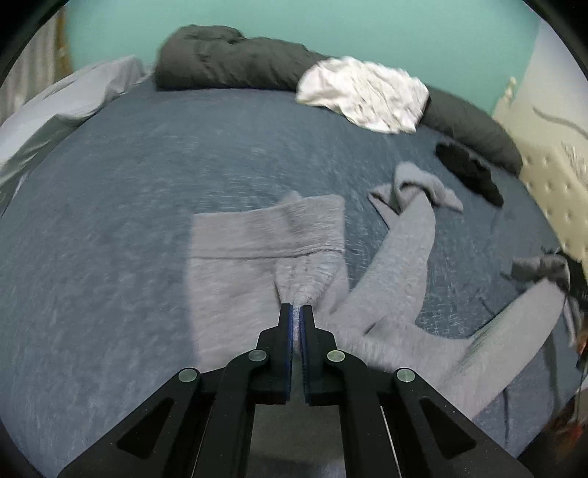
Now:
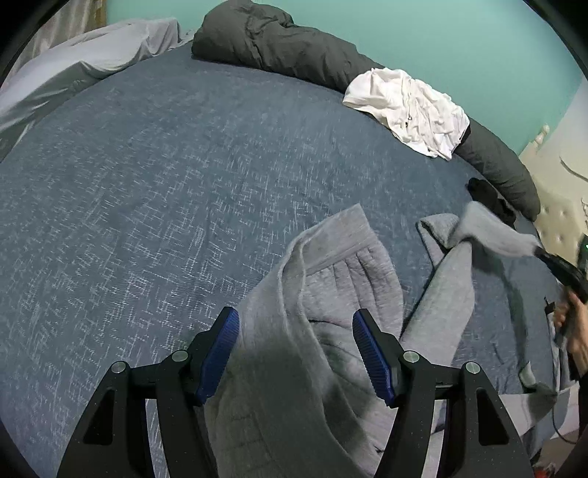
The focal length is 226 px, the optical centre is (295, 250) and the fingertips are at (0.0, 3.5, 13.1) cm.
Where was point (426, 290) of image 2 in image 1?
[378, 250]
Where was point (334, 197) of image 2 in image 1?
[280, 187]
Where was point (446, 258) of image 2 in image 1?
[399, 219]
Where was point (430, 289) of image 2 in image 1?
[380, 248]
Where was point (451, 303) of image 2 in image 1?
[400, 257]
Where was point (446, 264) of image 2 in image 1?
[397, 225]
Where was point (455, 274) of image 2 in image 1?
[403, 231]
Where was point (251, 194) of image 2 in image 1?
[208, 198]
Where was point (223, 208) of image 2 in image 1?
[187, 213]
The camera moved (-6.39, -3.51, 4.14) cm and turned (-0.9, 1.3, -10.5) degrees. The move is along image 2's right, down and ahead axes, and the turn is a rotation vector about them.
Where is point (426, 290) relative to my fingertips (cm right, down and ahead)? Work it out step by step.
In image 1: (378, 250)
Lens distortion: too large to triangulate
Estimated depth ≈ 25.0 cm
Right of the camera ≈ 16.8 cm
Down from the camera ≈ 5.2 cm
From the fingertips = (right, down, depth) - fingertips = (16.8, 5.2, 25.0) - (0.0, 3.5, 13.1) = (16.8, 1.7, 11.9) cm
Would closing now pinch that exact spot? no
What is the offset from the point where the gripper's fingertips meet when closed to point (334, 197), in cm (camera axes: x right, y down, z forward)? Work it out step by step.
In image 1: (280, 187)
Lens distortion: small
With the camera's turn undone = (280, 187) rotated by (0.9, -1.3, 10.5) degrees = (287, 181)
Disparity in x = 287 - 334 = -47 px
Pixels from centre = 287 - 295 = -8 px
Depth = (focal length × move right - pixels from centre × move ahead) / disparity = (226 × (-6.39) - (-8) × 4.14) / (-47) = (-1444.14 - (-33.12)) / (-47) = -1411.02 / (-47) = 30.0 cm
Right of the camera ≈ 5.3 cm
Down from the camera ≈ -7.2 cm
From the fingertips = (right, down, depth) - fingertips = (5.3, -7.2, 30.0) - (0.0, 3.5, 13.1) = (5.3, -10.7, 16.9) cm
Would closing now pinch that exact spot? no
